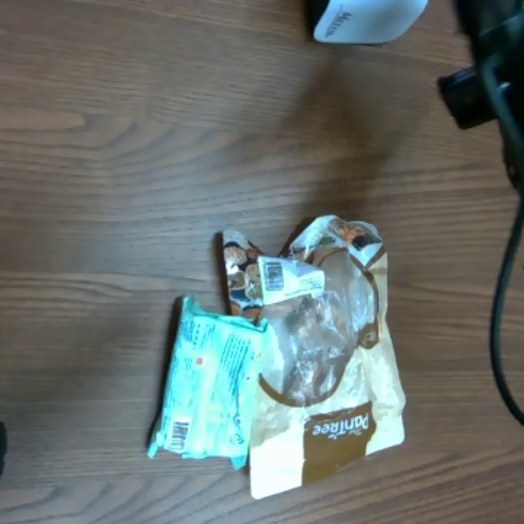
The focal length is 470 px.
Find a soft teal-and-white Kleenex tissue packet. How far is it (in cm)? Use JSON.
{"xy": [208, 402], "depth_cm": 36.2}
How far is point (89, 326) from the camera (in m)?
0.363
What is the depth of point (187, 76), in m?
0.385
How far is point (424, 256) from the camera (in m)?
0.444
